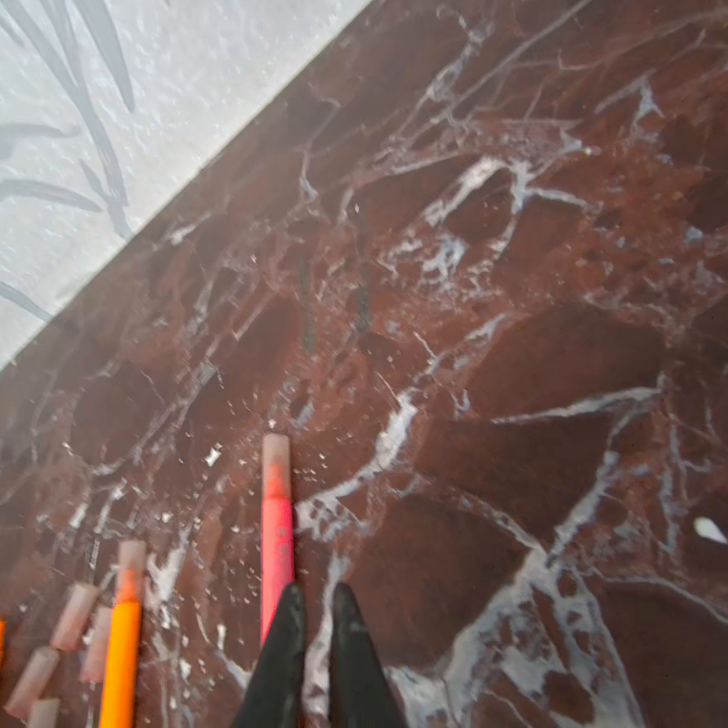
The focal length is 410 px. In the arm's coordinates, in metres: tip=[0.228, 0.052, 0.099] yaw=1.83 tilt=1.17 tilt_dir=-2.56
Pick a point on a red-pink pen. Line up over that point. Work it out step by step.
Red-pink pen: pixel (275, 446)
Going straight down, the gripper lands at: (451, 624)
Offset right in the image ~ -0.080 m
Offset up in the image ~ 0.084 m
Image right, in the arm's axes = (cos(yaw), sin(yaw)) = (cos(1.83), sin(1.83)) = (-0.256, 0.967)
Image up, in the arm's axes = (-sin(yaw), cos(yaw)) = (-0.967, -0.256)
Move = offset right * image right + offset up * image up = -0.080 * (-0.256, 0.967) + 0.084 * (-0.967, -0.256) = (-0.061, -0.099) m
Goal = tip + move = (0.228, 0.052) + (-0.061, -0.099) = (0.167, -0.047) m
Distance to move = sqrt((-0.061)**2 + (-0.099)**2) = 0.116 m
Lined up before the move (within 0.02 m)? 0.116 >= 0.02, so no
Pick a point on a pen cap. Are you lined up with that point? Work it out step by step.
Pen cap: pixel (80, 600)
Going straight down, the gripper lands at: (451, 624)
Offset right in the image ~ -0.249 m
Offset up in the image ~ 0.024 m
Image right, in the arm's axes = (cos(yaw), sin(yaw)) = (cos(1.83), sin(1.83)) = (-0.256, 0.967)
Image up, in the arm's axes = (-sin(yaw), cos(yaw)) = (-0.967, -0.256)
Move = offset right * image right + offset up * image up = -0.249 * (-0.256, 0.967) + 0.024 * (-0.967, -0.256) = (0.041, -0.247) m
Goal = tip + move = (0.228, 0.052) + (0.041, -0.247) = (0.269, -0.195) m
Distance to move = sqrt(0.041**2 + (-0.247)**2) = 0.250 m
Lined up (within 0.02 m)? 0.250 >= 0.02, so no
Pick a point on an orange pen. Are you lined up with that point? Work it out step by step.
Orange pen: pixel (117, 706)
Going straight down, the gripper lands at: (451, 624)
Offset right in the image ~ -0.183 m
Offset up in the image ~ -0.028 m
Image right, in the arm's axes = (cos(yaw), sin(yaw)) = (cos(1.83), sin(1.83)) = (-0.256, 0.967)
Image up, in the arm's axes = (-sin(yaw), cos(yaw)) = (-0.967, -0.256)
Move = offset right * image right + offset up * image up = -0.183 * (-0.256, 0.967) + (-0.028) * (-0.967, -0.256) = (0.074, -0.170) m
Goal = tip + move = (0.228, 0.052) + (0.074, -0.170) = (0.302, -0.118) m
Distance to move = sqrt(0.074**2 + (-0.170)**2) = 0.185 m
Lined up (within 0.02 m)? 0.185 >= 0.02, so no
